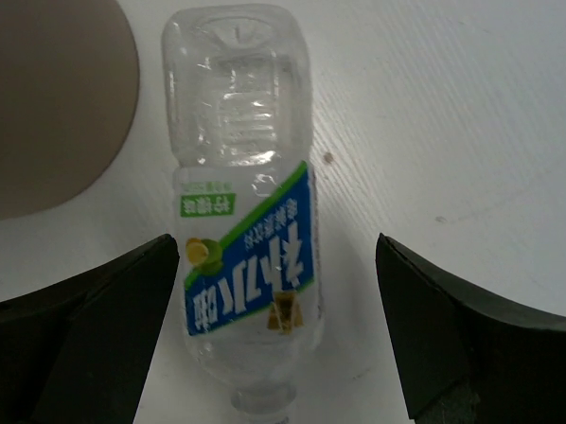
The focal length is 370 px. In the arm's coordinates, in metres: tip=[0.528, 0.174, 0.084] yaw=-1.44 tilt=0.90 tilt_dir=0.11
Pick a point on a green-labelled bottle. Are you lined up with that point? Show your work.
Green-labelled bottle: pixel (242, 206)
Going straight down, the gripper lands at: (276, 243)
Gap right in the image ≈ -0.013 m
Gap up in the image ≈ 0.015 m
Image right, in the arm's axes = (cos(yaw), sin(yaw)) = (cos(-1.44), sin(-1.44)) = (0.130, -0.991)
Image up, in the arm's axes = (-sin(yaw), cos(yaw)) = (0.991, 0.130)
Move = gap right * image right + gap up * image up = -0.013 * (0.130, -0.991) + 0.015 * (0.991, 0.130) = (0.013, 0.015) m
Target = tip + move = (0.528, 0.174) + (0.013, 0.015) = (0.541, 0.189) m
Distance to move = sqrt(0.013^2 + 0.015^2) = 0.01985 m
Lined up (within 0.02 m)? 0.01985 < 0.02, so yes
